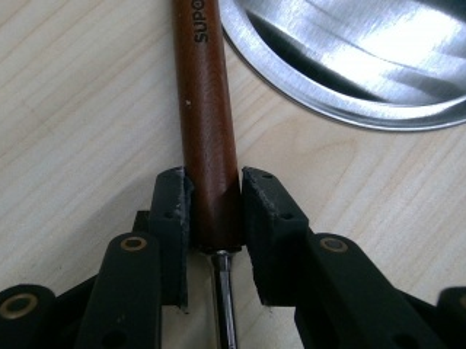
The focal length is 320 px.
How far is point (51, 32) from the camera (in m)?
0.127
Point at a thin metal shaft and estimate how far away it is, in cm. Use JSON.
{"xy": [219, 259], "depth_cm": 8.7}
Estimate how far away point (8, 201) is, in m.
0.115
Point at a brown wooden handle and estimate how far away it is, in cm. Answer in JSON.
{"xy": [208, 143], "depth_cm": 9.1}
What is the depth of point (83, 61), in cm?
12.5
